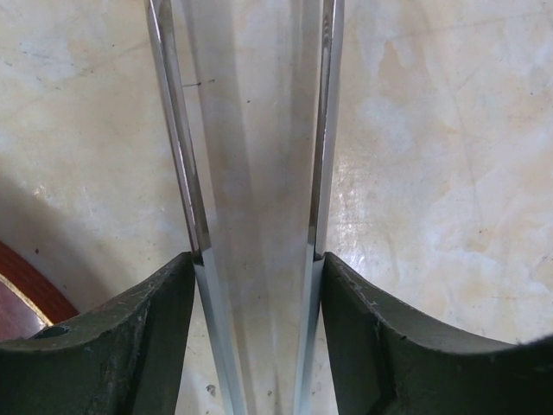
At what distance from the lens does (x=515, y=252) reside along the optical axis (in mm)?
159

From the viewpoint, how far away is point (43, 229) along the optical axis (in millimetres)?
146

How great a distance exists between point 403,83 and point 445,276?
0.267ft

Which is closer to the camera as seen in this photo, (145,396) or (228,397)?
(145,396)

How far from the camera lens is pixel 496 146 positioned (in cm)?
15.1

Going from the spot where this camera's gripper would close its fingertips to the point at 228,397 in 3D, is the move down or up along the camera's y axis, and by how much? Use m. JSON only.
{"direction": "down", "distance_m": 0.063}

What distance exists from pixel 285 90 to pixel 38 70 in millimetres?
93

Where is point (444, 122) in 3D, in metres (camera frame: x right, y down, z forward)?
(0.066, -0.033, 0.148)

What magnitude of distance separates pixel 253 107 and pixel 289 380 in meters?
0.12

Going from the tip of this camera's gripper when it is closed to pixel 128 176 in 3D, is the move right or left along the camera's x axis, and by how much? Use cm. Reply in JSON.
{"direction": "left", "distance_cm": 5.0}

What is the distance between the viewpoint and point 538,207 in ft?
0.51

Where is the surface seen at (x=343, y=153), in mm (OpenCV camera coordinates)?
(26, -21, 148)

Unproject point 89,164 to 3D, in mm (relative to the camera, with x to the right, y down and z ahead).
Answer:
(-73, -17, 143)

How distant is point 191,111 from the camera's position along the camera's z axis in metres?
0.14

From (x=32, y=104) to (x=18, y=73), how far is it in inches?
0.46

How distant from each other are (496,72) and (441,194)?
5.1cm

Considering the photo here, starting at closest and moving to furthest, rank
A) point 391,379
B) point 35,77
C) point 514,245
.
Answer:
point 391,379
point 35,77
point 514,245

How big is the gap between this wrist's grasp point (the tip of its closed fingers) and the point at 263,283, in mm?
12

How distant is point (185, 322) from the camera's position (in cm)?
12.5

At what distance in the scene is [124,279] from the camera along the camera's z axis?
0.498 ft

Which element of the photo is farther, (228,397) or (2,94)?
(228,397)

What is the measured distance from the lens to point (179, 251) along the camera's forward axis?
0.15 meters

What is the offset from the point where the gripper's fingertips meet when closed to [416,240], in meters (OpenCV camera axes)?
(0.066, -0.008, 0.007)

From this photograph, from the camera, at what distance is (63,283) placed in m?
0.15

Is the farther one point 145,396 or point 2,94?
point 2,94

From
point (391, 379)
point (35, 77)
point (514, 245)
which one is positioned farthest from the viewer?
point (514, 245)

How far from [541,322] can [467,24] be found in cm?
13.0
